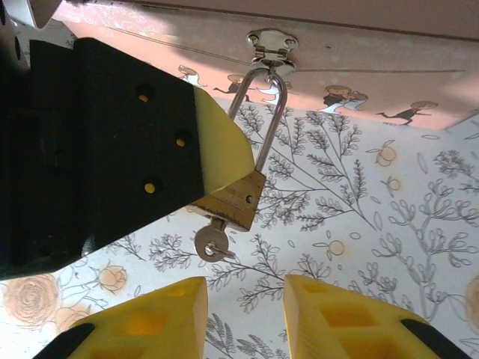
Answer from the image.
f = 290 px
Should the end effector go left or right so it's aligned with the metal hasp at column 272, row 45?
Going by the photo, right.
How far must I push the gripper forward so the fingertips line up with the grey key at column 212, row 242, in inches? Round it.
It's 1 inch.
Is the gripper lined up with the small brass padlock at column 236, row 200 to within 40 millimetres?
Yes.
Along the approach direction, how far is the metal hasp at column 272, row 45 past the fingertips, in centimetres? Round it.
Roughly 8 centimetres ahead of the tips.
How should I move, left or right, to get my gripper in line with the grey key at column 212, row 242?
Left.
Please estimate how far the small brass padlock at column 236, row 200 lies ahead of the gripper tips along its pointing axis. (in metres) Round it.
0.03 metres along the approach axis.
